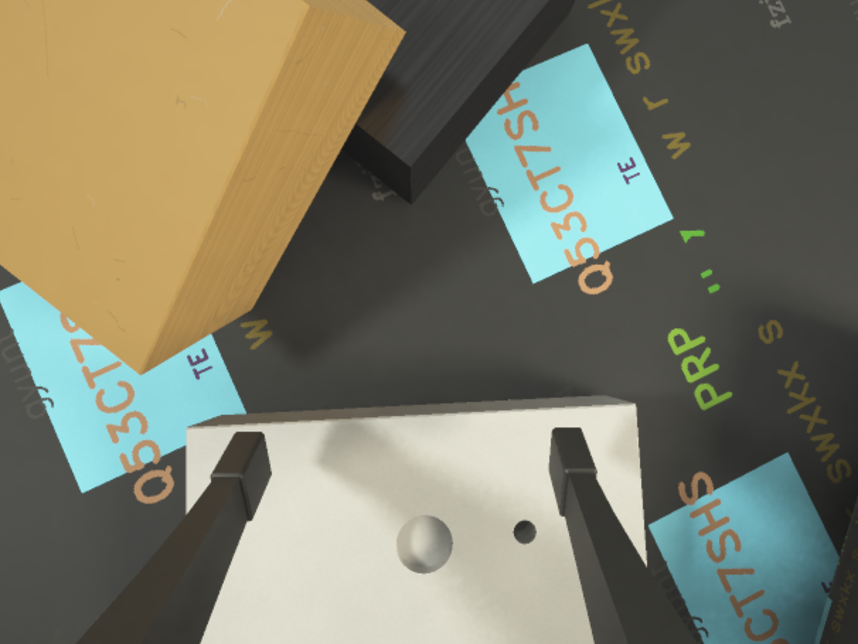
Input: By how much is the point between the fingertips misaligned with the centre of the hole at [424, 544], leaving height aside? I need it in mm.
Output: 30
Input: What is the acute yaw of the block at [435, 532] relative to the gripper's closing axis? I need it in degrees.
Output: 2
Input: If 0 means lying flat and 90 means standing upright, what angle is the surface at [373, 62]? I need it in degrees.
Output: 90
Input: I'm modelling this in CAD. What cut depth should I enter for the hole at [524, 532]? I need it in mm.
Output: 11
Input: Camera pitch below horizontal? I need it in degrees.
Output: 87
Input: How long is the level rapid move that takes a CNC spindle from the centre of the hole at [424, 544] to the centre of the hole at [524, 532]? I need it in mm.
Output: 28
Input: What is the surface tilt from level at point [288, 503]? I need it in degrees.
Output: 0
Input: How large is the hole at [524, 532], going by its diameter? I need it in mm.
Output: 7
